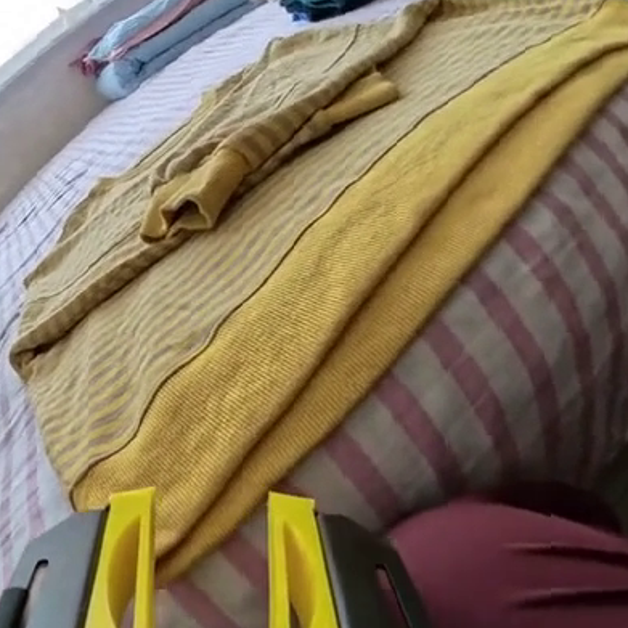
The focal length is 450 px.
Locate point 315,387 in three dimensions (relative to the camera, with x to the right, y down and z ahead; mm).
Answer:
(1, 42, 263)

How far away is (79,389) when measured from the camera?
1.214ft

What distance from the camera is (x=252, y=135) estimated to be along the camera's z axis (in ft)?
1.56

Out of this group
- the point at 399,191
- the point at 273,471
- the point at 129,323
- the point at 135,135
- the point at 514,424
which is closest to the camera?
the point at 273,471

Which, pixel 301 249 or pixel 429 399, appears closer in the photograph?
pixel 429 399

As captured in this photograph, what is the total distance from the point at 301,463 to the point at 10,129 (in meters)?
2.54

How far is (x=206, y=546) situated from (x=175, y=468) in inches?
2.10

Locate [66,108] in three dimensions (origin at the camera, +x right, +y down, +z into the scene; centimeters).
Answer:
(-116.1, -117.6, 213.0)

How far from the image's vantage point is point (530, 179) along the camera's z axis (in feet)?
0.99

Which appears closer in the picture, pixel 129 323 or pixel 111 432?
pixel 111 432

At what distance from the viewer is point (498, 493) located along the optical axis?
11.28 inches

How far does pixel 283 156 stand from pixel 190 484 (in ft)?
1.20

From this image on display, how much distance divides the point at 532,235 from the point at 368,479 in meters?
0.19

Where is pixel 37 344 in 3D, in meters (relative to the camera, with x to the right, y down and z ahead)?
(-0.329, 0.017, 0.490)

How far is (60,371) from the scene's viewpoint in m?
0.43

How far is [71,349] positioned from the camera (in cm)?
45.7

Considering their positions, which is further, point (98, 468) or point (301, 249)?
point (301, 249)

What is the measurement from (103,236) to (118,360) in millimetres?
334

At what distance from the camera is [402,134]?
39.9cm

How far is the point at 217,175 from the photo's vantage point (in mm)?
454

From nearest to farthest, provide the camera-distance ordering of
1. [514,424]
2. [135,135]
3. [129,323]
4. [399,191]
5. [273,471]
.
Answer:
1. [273,471]
2. [514,424]
3. [399,191]
4. [129,323]
5. [135,135]

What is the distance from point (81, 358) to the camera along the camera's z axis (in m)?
0.42

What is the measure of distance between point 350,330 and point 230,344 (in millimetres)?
81
